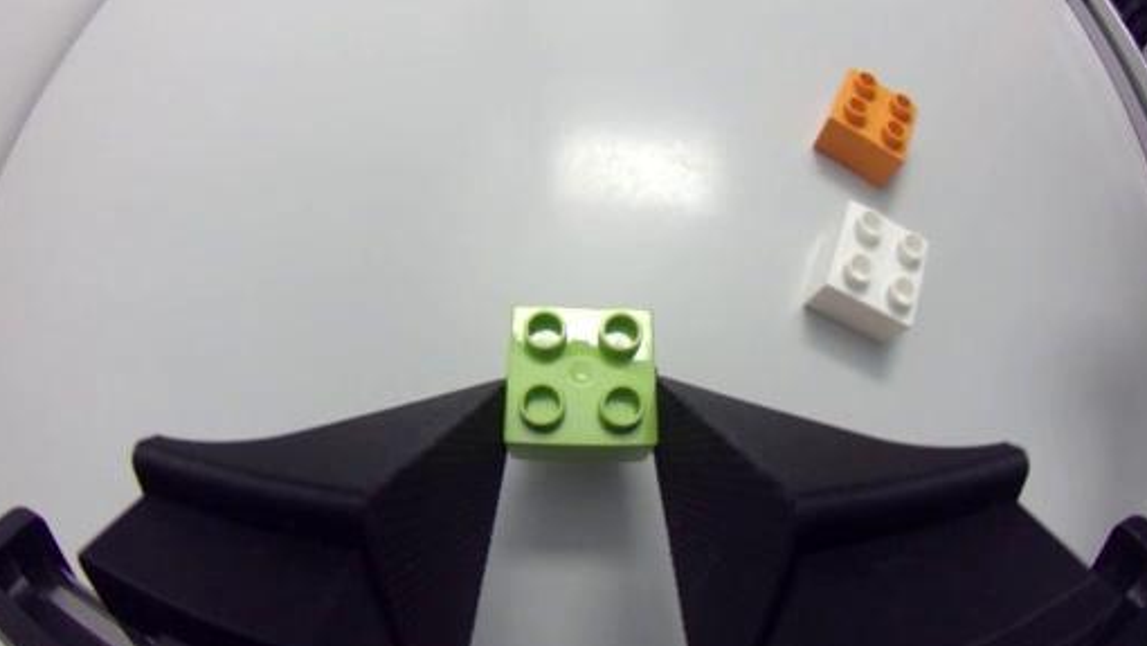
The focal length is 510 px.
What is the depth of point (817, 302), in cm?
14.3
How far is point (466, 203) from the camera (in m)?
0.168
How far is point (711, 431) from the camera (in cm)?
6.6
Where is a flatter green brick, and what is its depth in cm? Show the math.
Location: (583, 350)
Opposite edges: (579, 457), (583, 309)
Span in the image = sqrt((583 - 579)**2 + (457 - 309)**2) = 148 px
Real span ~ 3.3 cm
Distance = focal length * real span / span in the image = 510 * 3.3 / 148 = 11.4 cm
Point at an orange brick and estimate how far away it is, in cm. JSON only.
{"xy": [862, 138], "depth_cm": 15.3}
